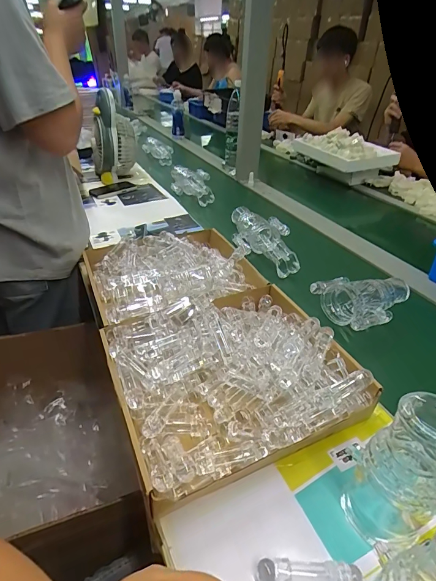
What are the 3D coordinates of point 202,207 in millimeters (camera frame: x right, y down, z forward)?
(-52, -275, 1159)

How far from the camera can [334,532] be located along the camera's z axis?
0.367 metres

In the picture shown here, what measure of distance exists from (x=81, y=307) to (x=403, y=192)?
1197 millimetres

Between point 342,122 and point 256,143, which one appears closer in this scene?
point 256,143

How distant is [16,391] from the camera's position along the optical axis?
0.839 m

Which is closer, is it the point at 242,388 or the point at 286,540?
the point at 286,540

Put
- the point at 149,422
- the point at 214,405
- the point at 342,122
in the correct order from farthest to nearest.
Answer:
the point at 342,122, the point at 214,405, the point at 149,422

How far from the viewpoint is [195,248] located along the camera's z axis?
77.8cm

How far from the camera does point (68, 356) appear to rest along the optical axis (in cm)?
83.9

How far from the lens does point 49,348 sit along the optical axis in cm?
80.6

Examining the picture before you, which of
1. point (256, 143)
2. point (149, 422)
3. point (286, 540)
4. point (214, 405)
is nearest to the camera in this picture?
point (286, 540)

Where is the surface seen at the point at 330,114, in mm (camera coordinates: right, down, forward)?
(714, -1117, 2212)

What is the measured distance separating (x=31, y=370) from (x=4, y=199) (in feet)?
1.374

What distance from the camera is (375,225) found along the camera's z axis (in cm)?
138.8

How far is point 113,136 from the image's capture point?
1159 mm

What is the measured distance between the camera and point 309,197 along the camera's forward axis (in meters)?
1.548

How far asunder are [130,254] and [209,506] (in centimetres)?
50.8

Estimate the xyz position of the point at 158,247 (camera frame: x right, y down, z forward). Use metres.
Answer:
(-0.133, -0.095, 0.780)

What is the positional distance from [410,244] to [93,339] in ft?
4.066

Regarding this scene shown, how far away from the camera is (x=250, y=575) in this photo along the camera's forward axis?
1.092 feet

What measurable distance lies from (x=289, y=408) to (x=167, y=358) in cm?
17.3

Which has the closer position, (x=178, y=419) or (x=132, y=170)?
(x=178, y=419)

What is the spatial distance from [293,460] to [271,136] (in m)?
2.045
